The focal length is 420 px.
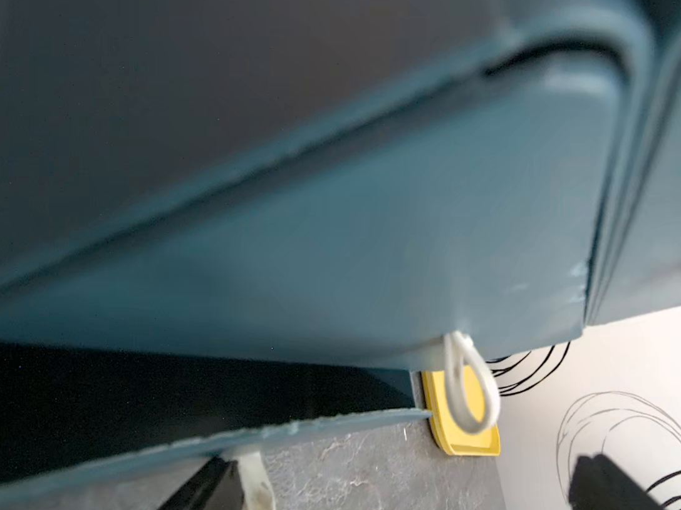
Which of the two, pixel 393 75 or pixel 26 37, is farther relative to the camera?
pixel 26 37

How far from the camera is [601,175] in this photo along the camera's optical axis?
0.044 meters

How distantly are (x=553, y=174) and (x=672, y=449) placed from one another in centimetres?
71.9

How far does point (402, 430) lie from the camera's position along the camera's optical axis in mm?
344

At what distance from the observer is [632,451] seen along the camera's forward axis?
56.2cm

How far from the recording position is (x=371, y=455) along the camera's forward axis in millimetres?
290

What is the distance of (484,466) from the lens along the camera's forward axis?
1.752 ft

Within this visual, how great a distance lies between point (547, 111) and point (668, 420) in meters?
0.726

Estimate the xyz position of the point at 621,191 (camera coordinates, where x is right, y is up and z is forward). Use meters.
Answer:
(0.035, 0.008, 0.048)

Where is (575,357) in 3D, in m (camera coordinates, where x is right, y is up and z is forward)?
(0.382, -0.155, 0.636)

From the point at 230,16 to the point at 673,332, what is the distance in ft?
2.474

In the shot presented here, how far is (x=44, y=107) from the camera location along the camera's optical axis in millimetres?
55

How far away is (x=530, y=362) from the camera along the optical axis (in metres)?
0.670

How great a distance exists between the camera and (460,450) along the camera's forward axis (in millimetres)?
423

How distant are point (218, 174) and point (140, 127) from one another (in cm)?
1.2

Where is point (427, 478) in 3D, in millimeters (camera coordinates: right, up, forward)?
(78, -180, 363)

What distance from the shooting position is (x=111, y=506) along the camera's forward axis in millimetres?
143

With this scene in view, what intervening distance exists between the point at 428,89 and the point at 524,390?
72.9 cm

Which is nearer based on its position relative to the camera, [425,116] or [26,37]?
[425,116]

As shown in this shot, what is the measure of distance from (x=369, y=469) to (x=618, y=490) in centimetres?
22.9
